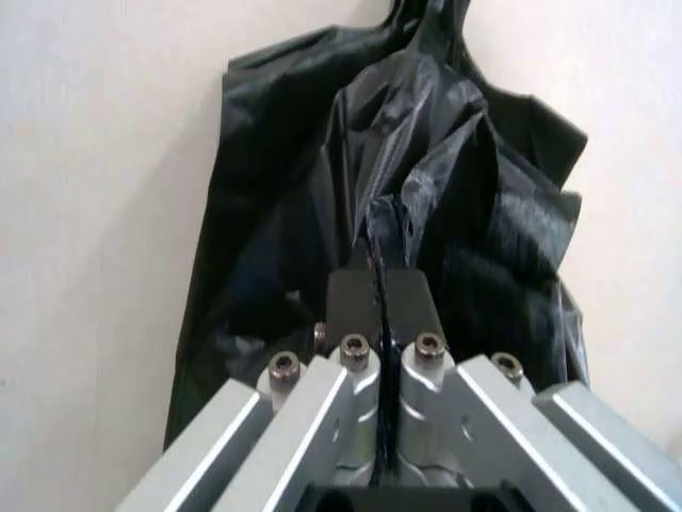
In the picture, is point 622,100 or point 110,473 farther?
point 622,100

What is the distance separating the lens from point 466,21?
0.307 metres

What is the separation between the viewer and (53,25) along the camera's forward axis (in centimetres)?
20.8

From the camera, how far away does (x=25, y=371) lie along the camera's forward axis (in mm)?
256

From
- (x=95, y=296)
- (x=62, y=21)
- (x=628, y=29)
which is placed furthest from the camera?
(x=628, y=29)

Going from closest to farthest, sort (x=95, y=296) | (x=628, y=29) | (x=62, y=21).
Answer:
1. (x=62, y=21)
2. (x=95, y=296)
3. (x=628, y=29)

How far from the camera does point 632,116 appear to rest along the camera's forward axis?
0.418 metres

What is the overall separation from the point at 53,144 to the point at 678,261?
691 millimetres

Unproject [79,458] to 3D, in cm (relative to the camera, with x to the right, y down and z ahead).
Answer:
(-21.7, 12.6, 29.0)

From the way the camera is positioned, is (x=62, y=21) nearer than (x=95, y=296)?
Yes

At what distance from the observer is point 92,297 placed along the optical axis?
259 mm

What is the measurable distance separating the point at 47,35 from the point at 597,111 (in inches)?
20.24

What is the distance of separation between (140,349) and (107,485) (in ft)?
0.352

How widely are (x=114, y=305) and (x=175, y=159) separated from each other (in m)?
0.098

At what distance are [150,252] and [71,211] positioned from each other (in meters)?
0.053

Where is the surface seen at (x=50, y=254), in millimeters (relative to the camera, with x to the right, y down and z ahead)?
(-201, -2, 241)

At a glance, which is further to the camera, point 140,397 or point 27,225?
point 140,397

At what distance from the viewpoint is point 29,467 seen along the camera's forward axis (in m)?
0.277

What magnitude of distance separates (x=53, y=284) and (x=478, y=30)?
0.380 m

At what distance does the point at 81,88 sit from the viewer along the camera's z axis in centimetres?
22.1

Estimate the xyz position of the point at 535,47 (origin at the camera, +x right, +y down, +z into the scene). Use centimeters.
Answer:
(19.8, -15.8, 34.2)

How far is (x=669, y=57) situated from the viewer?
414 mm

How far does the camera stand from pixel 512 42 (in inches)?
12.98
